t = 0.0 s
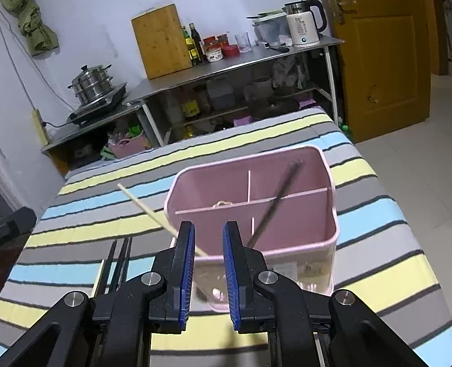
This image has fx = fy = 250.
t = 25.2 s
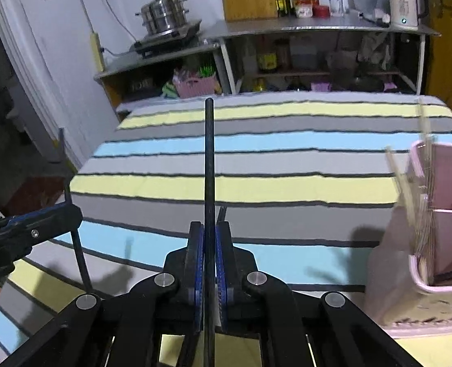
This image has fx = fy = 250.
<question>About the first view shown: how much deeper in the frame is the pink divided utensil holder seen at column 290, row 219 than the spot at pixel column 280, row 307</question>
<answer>162 mm</answer>
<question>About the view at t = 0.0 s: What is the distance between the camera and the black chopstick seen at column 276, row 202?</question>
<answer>222 mm</answer>
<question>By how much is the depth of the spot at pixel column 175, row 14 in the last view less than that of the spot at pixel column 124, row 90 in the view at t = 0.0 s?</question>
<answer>361 mm</answer>
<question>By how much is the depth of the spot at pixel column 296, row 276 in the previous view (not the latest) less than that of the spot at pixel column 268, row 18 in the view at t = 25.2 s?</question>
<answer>960 mm</answer>
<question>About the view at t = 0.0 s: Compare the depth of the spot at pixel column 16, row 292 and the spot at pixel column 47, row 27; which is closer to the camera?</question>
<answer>the spot at pixel column 16, row 292</answer>
